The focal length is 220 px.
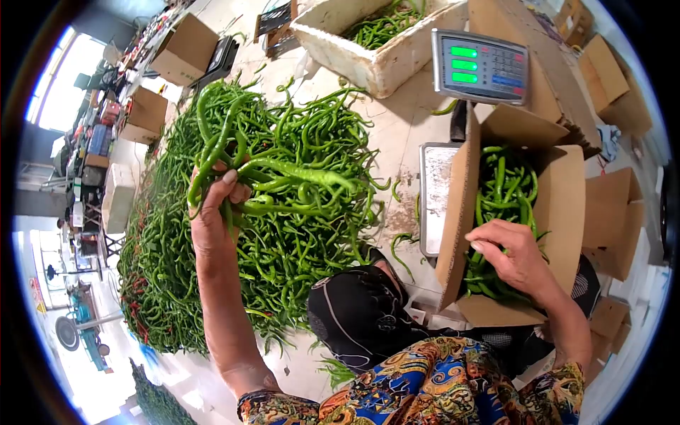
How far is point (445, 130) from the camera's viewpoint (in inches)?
25.84

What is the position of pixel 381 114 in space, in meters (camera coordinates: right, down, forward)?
(0.123, -0.352, 0.701)

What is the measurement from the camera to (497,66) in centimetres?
29.5

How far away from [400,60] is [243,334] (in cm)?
77.5

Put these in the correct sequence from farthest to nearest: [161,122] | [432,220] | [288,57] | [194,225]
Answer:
[161,122] → [288,57] → [432,220] → [194,225]

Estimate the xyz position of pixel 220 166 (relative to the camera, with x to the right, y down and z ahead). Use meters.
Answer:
(-0.148, -0.057, 0.220)

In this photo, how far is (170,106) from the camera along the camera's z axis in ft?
3.309

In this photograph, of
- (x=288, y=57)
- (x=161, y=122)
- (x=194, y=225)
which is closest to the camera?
(x=194, y=225)

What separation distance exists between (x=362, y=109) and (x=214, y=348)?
2.599 feet

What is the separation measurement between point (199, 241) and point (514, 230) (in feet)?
1.239

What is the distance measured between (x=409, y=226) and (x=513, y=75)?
1.768 feet

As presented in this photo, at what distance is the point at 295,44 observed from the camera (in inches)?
32.61

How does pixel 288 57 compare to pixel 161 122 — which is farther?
pixel 161 122

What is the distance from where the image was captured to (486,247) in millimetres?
241

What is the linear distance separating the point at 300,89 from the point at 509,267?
0.900 metres

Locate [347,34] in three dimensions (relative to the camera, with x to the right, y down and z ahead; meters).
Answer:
(0.004, -0.774, 0.694)

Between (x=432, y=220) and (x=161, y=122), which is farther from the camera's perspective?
(x=161, y=122)

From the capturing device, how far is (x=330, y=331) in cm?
26.8

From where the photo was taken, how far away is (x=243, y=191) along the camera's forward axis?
0.249 metres

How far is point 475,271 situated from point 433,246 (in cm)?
20.6

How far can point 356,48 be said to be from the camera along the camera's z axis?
1.556ft

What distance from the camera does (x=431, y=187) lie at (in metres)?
0.577

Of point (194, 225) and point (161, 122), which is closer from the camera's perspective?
point (194, 225)
